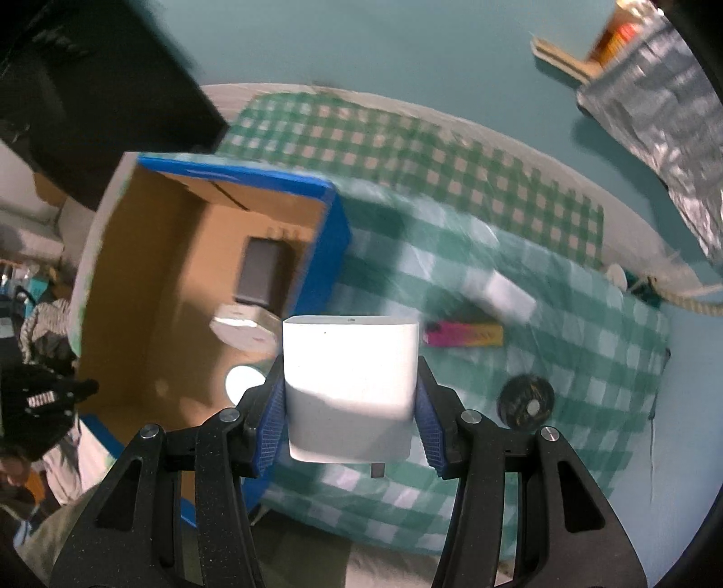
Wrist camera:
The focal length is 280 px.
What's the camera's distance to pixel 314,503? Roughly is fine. Pixel 314,503 sits about 25 cm away.
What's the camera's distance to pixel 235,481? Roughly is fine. Pixel 235,481 sits about 5 cm away.
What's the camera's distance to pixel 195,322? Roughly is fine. Pixel 195,322 sits about 29 cm away.
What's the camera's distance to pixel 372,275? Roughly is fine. Pixel 372,275 sits about 27 cm away.
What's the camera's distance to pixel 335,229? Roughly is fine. Pixel 335,229 sits about 20 cm away.
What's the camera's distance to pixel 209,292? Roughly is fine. Pixel 209,292 sits about 29 cm away.
